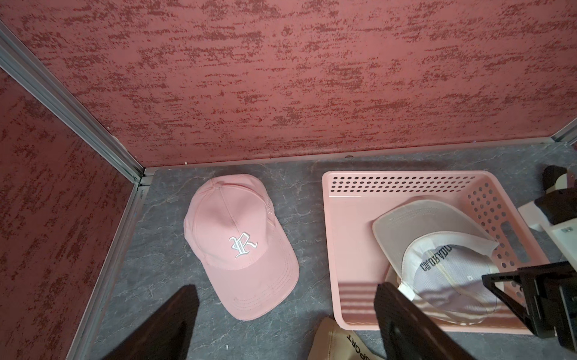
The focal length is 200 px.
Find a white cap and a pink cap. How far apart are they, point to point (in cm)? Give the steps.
White cap: pixel (437, 248), depth ≈ 40.3 cm
Pink cap: pixel (235, 235), depth ≈ 34.6 cm
Gap across the image ≈ 39.0 cm
Depth gap = 40.3 - 34.6 = 5.7 cm
Distance = √(gap across the image² + depth gap²) = √(39.0² + 5.7²) = 39.4 cm
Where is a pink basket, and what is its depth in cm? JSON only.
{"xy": [359, 194], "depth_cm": 46.9}
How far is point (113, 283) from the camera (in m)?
0.400
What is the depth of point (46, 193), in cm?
36.7
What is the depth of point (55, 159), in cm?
38.5
